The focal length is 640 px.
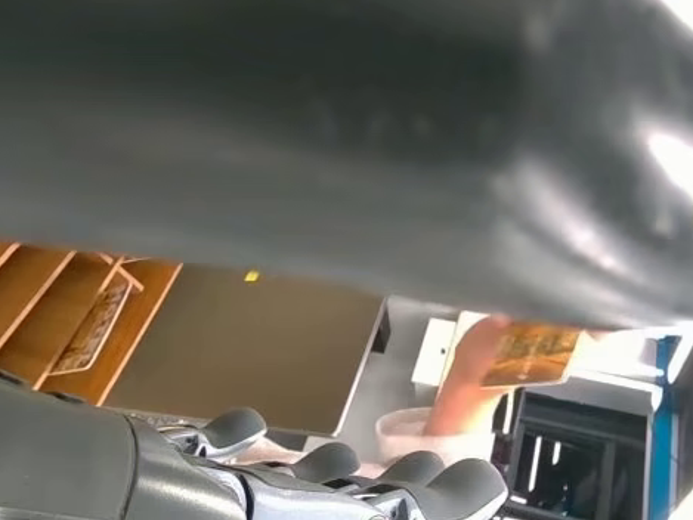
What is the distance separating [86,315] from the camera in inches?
12.97

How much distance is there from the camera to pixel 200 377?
18.87 inches

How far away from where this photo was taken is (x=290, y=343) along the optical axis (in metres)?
0.473

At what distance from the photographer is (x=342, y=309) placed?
1.572ft

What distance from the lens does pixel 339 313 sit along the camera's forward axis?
476 millimetres
